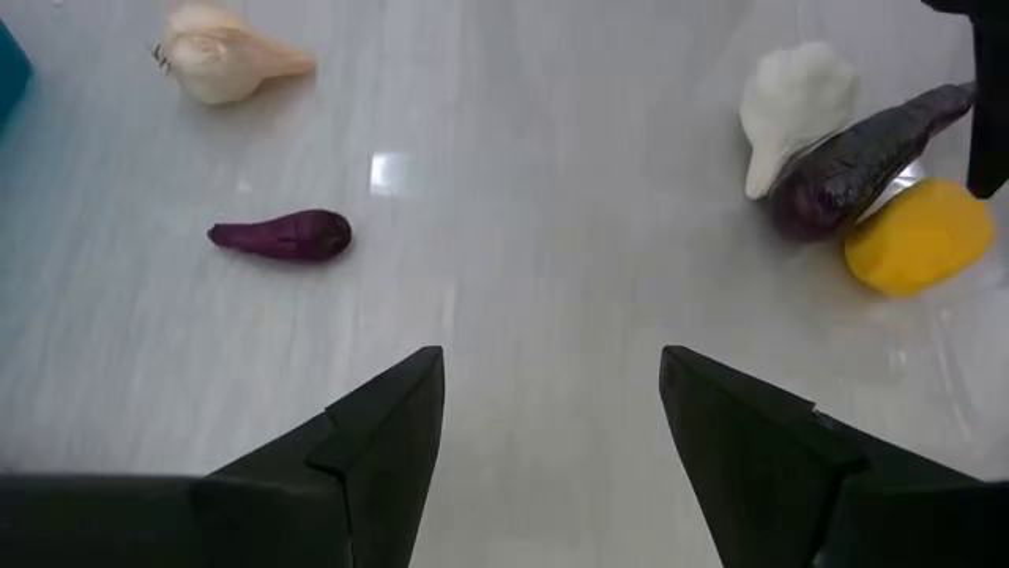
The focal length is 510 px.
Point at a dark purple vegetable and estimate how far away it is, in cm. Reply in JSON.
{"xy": [306, 235], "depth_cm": 22.1}
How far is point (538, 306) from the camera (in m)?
0.238
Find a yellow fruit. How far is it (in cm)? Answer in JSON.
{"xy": [923, 239], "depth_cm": 23.0}
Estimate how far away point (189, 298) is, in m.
0.220
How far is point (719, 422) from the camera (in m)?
0.085
